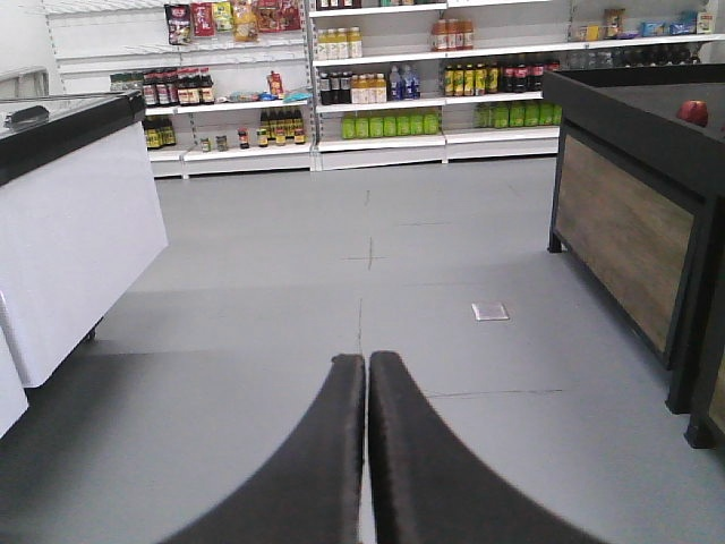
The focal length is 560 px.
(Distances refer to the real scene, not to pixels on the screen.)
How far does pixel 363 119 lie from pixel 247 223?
55.31 inches

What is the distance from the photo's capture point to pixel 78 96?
5.490 ft

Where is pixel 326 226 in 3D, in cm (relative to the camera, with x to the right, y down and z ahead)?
(-17.7, -14.8, 293.9)

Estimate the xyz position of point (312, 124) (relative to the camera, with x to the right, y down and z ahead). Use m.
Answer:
(-0.361, -0.972, 4.182)

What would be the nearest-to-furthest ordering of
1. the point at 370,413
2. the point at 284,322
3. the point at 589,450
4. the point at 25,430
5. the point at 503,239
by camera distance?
the point at 370,413 < the point at 589,450 < the point at 25,430 < the point at 284,322 < the point at 503,239

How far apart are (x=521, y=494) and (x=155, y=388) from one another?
6.005ft

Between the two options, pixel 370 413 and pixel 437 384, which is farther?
pixel 437 384

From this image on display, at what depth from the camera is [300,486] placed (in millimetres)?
70

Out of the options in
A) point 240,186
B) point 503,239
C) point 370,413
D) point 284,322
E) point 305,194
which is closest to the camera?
point 370,413

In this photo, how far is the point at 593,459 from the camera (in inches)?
53.57

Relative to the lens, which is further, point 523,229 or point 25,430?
point 523,229

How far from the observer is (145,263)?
1.759 metres

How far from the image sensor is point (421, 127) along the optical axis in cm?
404.7

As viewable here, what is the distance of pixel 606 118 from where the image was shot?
1621 mm

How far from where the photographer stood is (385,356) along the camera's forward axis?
113mm

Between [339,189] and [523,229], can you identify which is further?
[339,189]

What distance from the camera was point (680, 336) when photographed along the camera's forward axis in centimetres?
143.4

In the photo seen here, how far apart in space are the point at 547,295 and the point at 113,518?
158.0 centimetres

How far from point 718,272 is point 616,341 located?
576mm

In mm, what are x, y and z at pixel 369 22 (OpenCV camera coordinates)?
(66, -1633, 3956)

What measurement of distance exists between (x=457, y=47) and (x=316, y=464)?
4088mm

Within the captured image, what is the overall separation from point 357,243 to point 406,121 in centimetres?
163.1

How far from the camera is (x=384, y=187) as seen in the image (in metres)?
3.518
